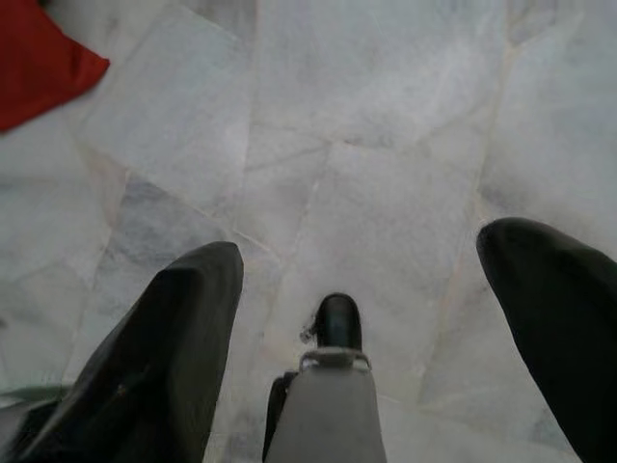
(1) Estimate how far from the lens the surface at (382, 247) is.
Solution: 631 mm.
(2) Find the depth of the surface at (4, 344).
Solution: 704 mm.
(3) Compute the depth of the surface at (185, 33) in camera coordinates.
Solution: 655 mm.
(4) How far back from the lens is the surface at (343, 272)?
Solution: 639 mm.
(5) Range to the surface at (582, 96)?
Solution: 602 mm.
(6) Is distance camera to the surface at (514, 119) smaller than 300 mm?
Solution: No.
(7) Could you tell me how far apart the surface at (382, 247) and the surface at (185, 33) really are?
Solution: 490 mm.
(8) how far away is the surface at (553, 28) from the camera in this shot
Solution: 604 mm.
